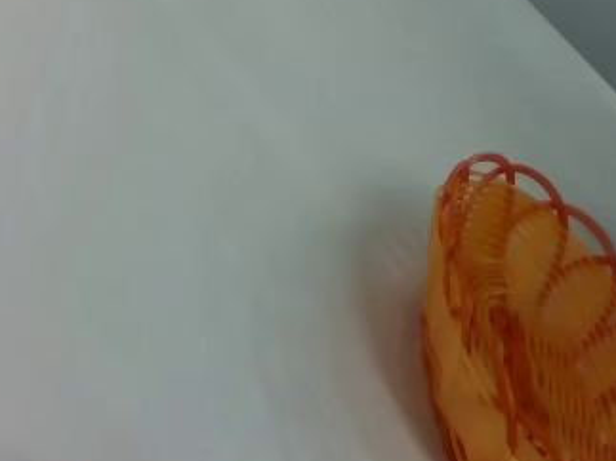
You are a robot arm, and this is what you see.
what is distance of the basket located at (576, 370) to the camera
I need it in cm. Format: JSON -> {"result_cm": 45.7}
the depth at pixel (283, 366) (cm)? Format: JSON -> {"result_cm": 37.3}
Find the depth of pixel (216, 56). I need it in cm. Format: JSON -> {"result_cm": 48.0}
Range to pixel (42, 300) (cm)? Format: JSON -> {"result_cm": 32.3}
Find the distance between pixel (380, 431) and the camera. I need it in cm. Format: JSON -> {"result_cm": 38.4}
